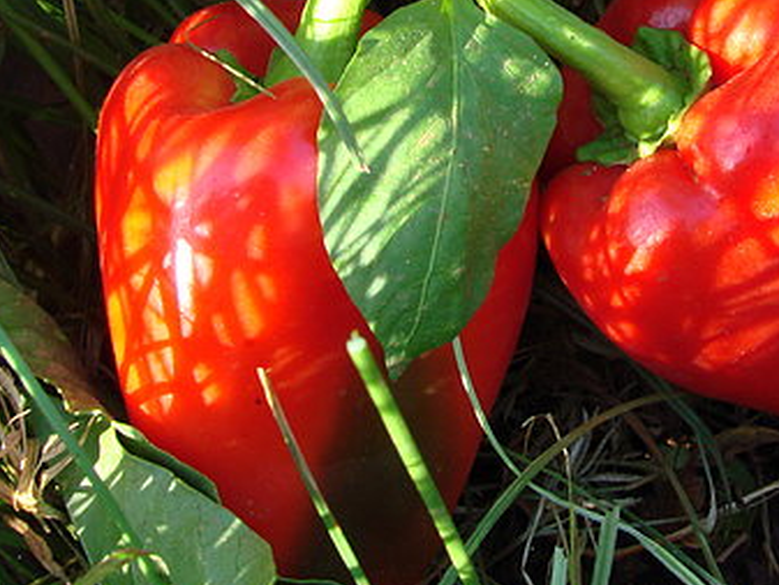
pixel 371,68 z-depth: 424mm
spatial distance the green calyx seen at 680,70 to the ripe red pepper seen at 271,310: 87mm
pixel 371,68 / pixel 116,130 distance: 57mm
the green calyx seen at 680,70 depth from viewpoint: 442mm
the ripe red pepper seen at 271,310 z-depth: 431mm
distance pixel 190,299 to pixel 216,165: 25mm
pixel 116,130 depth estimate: 449mm
